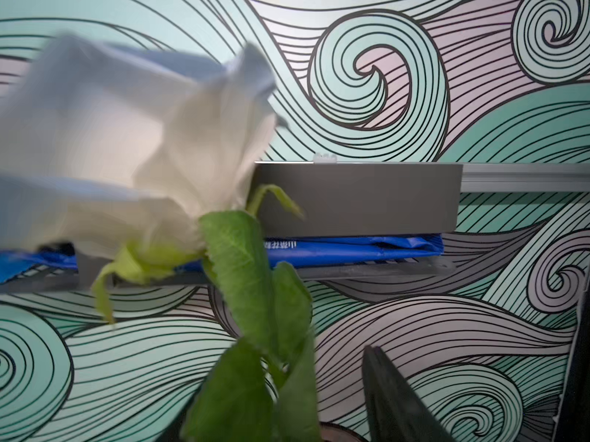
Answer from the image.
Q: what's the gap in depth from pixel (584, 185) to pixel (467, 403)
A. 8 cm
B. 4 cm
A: A. 8 cm
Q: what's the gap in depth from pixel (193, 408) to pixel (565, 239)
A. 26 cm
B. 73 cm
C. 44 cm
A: A. 26 cm
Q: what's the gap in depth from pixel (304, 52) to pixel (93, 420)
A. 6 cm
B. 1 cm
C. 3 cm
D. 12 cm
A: A. 6 cm
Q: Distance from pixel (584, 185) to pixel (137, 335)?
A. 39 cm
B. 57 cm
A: B. 57 cm
